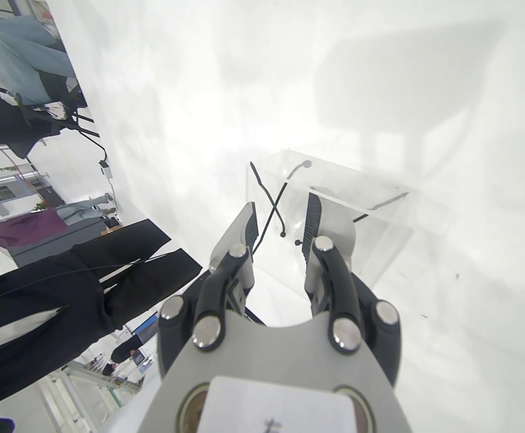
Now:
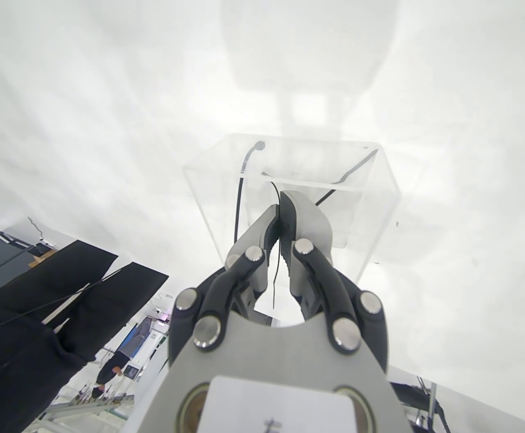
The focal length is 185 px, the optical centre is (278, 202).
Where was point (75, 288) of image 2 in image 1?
[129, 259]
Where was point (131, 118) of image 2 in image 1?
[228, 133]
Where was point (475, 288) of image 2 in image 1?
out of view
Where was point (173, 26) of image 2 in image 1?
[284, 74]
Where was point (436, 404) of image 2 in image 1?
out of view
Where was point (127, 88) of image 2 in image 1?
[234, 112]
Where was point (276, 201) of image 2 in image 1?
hidden
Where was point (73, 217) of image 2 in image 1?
[154, 200]
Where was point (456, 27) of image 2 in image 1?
out of view
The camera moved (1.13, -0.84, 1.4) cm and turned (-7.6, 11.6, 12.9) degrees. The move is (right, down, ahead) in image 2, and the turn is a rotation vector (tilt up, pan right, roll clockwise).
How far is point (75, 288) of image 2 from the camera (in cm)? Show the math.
Same point in image 1: (129, 259)
Lens distortion: small
With the camera's turn undone = (129, 259) rotated by (7.6, -11.6, -12.9) degrees = (83, 283)
Disparity in x = 83 - 75 = 8 px, too small to triangulate
Estimated depth ≈ 60.8 cm
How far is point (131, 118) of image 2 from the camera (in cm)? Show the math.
Same point in image 1: (228, 133)
Lens distortion: small
With the camera's turn undone = (228, 133) rotated by (7.6, -11.6, -12.9) degrees = (160, 115)
Disparity in x = 160 - 131 = 29 px
Pixels from centre = 160 - 278 = -118 px
Depth = (focal length * move right - pixels from centre * move ahead) / disparity = (185 * 1.13 - (-118) * 1.4) / 29 = (209.05 - (-165.2)) / 29 = 374.25 / 29 = 12.9 cm
